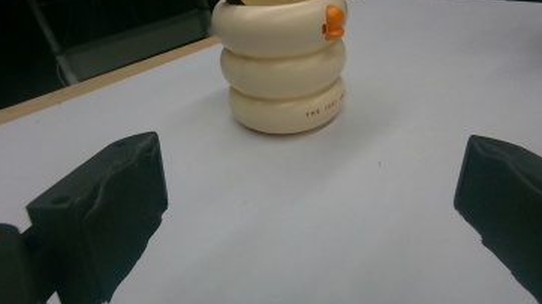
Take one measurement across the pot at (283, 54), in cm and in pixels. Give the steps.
Real span ≈ 9.6 cm
Edge pixels: (220, 58), (345, 58)
Span in pixels = 345 - 220 = 125 px
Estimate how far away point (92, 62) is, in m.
1.518
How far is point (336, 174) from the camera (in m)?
0.231
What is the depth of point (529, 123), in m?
0.262
